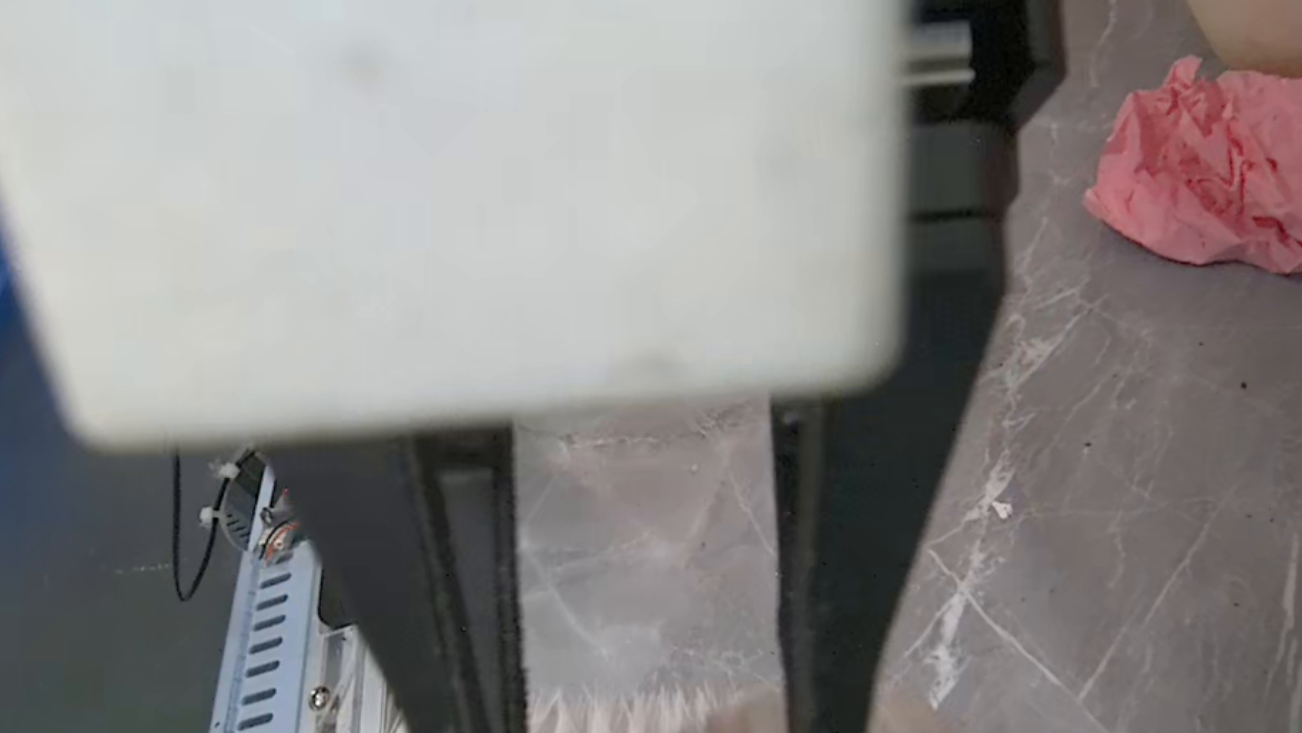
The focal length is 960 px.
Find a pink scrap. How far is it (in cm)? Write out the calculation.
Pixel: (1242, 170)
Opposite edges: (1261, 74), (1262, 266)
Apparent size = sqrt((1262 - 1261)^2 + (266 - 74)^2) = 192 px
Real size: about 7.8 cm
Distance from the camera = focal length * real size / apparent size = 960 * 7.8 / 192 = 39.0 cm
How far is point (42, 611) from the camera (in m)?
0.50
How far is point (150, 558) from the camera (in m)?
0.49
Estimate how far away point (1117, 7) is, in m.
0.47
